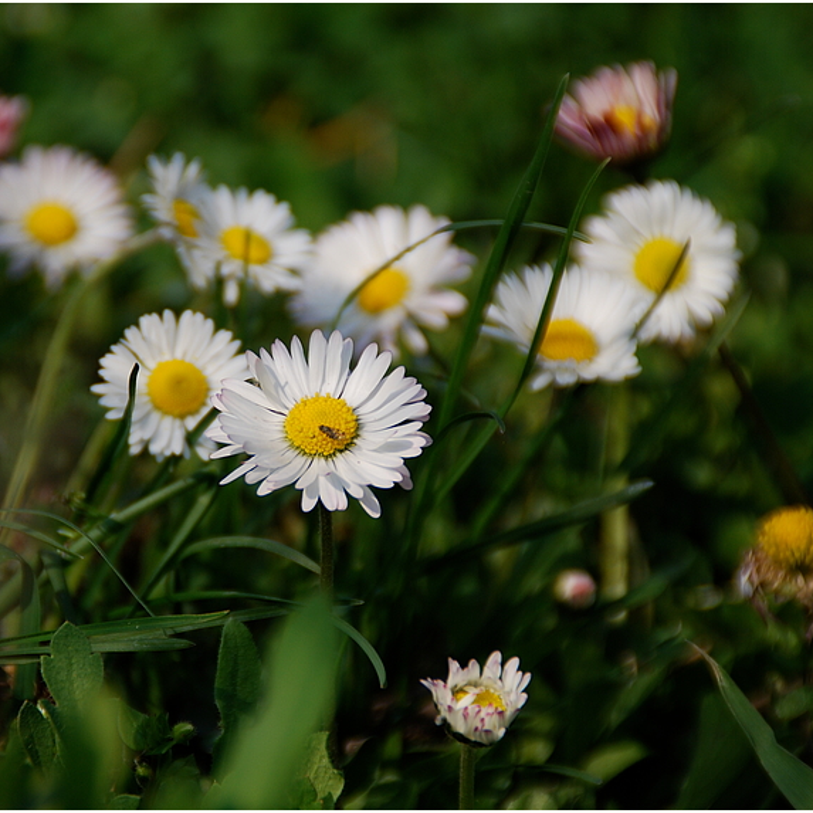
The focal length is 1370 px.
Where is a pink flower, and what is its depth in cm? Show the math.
Position in the image: (619, 112)
Edges: (558, 135), (674, 92)
Size in pixels = √((674 − 558)² + (135 − 92)²) = 124 px
Real size ≈ 1.8 cm
Depth = focal length × real size ÷ size in pixels = 1370 × 1.8 ÷ 124 = 19.9 cm
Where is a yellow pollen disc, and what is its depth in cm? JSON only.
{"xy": [795, 537], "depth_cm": 17.0}
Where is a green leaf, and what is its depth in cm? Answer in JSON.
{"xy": [772, 752], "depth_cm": 14.9}
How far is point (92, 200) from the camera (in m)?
0.233
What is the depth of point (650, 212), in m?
0.194
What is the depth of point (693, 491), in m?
0.211
